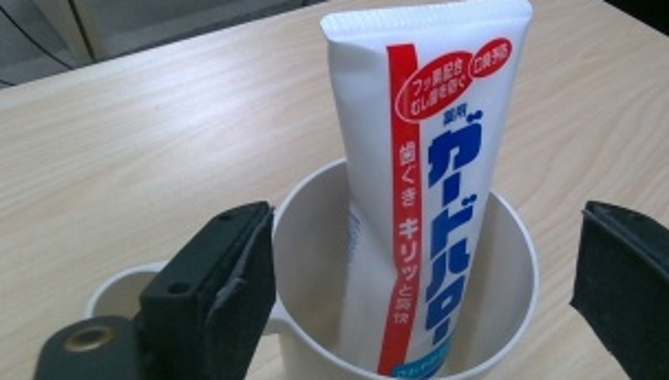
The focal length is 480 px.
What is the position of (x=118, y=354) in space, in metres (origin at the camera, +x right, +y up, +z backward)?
(-0.027, -0.021, -0.063)

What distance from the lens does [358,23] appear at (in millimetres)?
80

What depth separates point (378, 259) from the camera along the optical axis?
0.112m

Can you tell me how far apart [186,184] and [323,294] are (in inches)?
4.98

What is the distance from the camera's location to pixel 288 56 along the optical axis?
35.5 centimetres

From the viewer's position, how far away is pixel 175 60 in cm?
34.4

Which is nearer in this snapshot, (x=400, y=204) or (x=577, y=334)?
(x=400, y=204)

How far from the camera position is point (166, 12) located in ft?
5.128

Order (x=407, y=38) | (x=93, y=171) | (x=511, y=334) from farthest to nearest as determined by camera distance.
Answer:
(x=93, y=171)
(x=511, y=334)
(x=407, y=38)

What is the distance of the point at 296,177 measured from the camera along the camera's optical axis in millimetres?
278

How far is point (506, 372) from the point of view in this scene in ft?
0.673

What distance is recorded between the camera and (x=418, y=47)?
0.082m

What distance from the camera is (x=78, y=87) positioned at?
0.318 metres

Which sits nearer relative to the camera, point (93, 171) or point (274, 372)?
point (274, 372)

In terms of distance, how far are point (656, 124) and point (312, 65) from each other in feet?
0.833

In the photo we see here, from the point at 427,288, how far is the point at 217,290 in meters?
0.057

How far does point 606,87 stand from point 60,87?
0.382 meters

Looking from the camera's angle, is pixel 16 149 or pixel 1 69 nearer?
pixel 16 149

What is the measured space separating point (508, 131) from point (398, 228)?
0.246 m

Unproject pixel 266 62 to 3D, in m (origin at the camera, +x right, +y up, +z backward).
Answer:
(-0.047, 0.090, -0.348)

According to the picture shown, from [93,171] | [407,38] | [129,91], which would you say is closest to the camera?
[407,38]

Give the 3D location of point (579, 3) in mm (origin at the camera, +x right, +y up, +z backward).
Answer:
(234, 178, -440)

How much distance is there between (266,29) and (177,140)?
0.132 m
